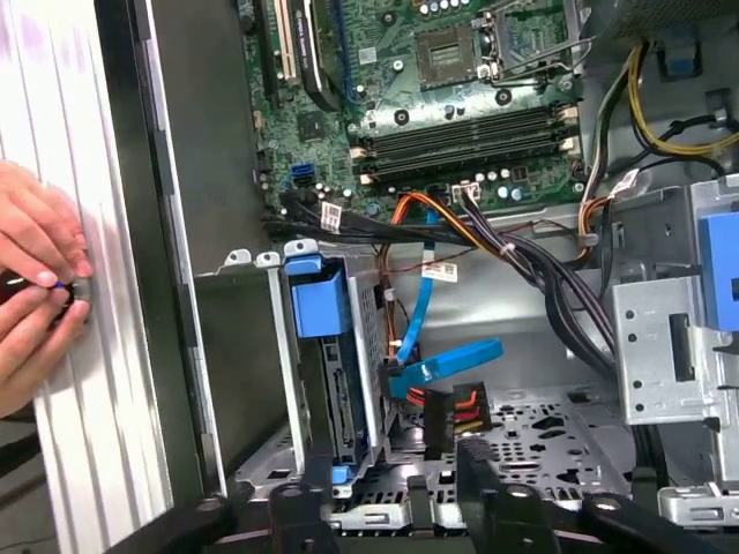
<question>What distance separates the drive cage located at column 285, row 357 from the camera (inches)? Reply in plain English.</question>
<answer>Roughly 9 inches from the viewpoint.</answer>
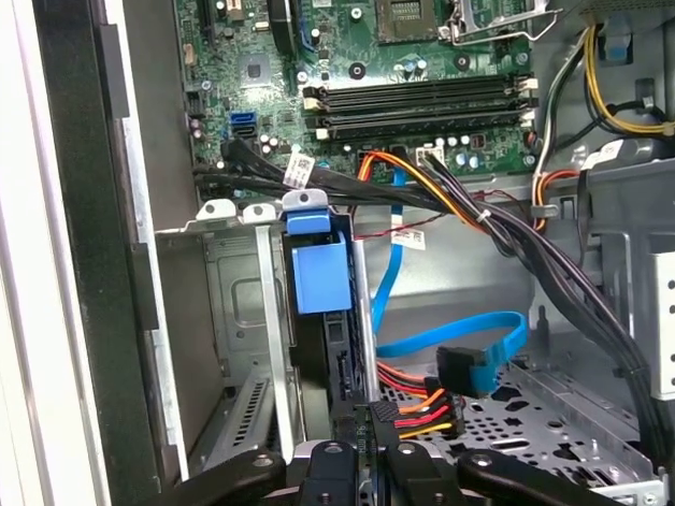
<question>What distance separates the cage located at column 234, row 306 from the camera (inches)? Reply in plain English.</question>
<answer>Roughly 12 inches from the viewpoint.</answer>
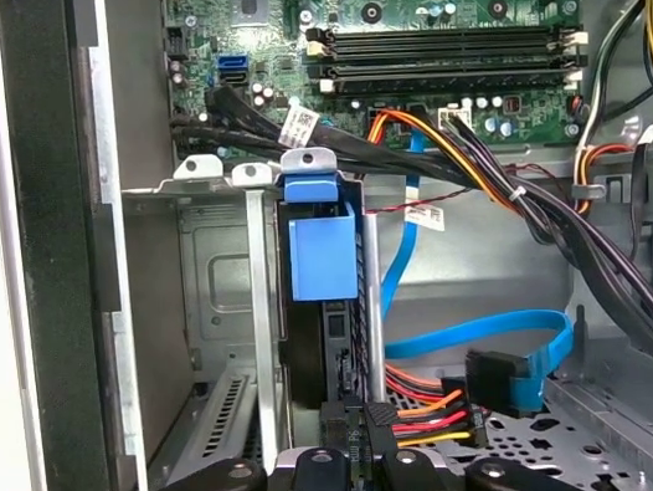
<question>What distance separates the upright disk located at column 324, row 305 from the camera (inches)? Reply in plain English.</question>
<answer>Roughly 6 inches from the viewpoint.</answer>
